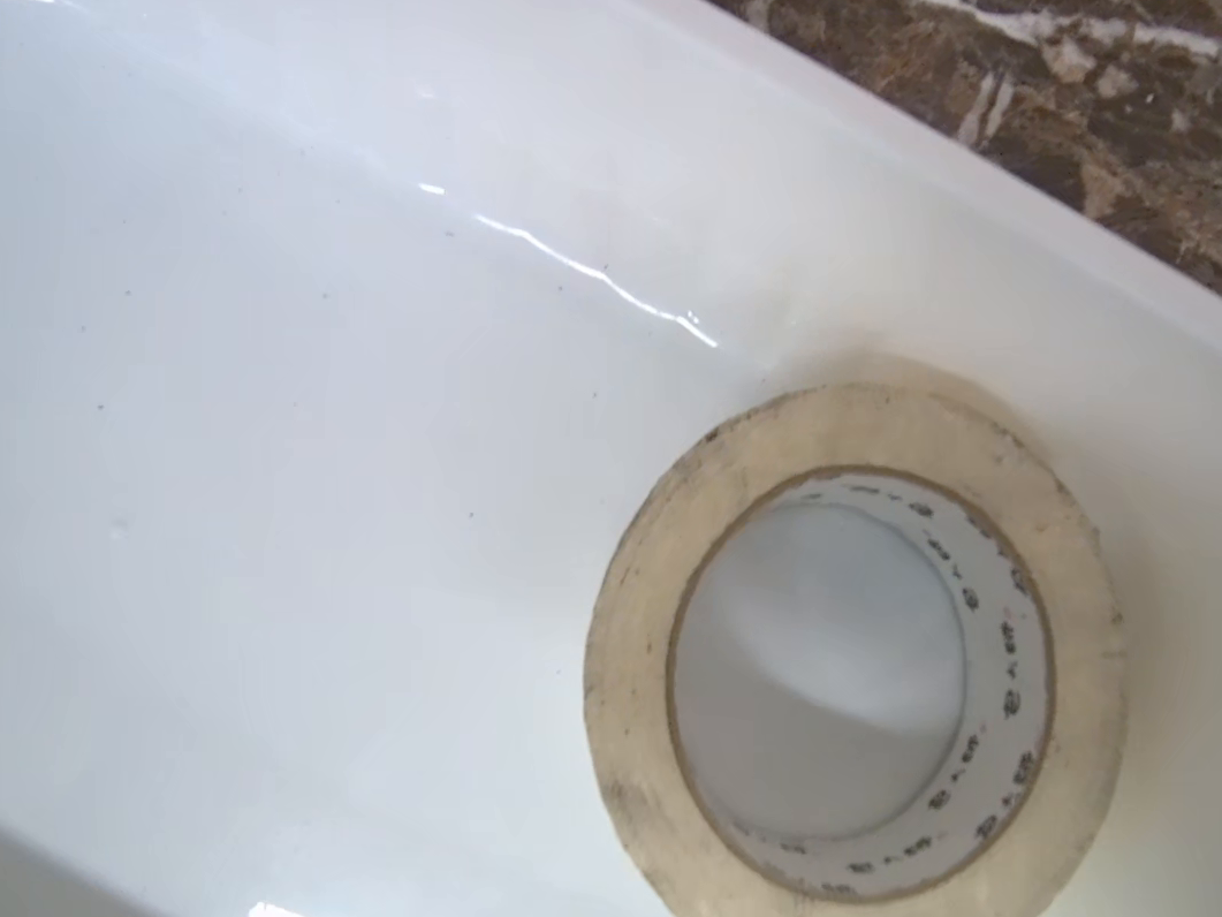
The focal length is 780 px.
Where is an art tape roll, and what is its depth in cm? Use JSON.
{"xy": [854, 915], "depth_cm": 15.1}
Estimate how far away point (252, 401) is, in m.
0.186
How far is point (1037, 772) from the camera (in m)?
0.156
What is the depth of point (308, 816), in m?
0.184
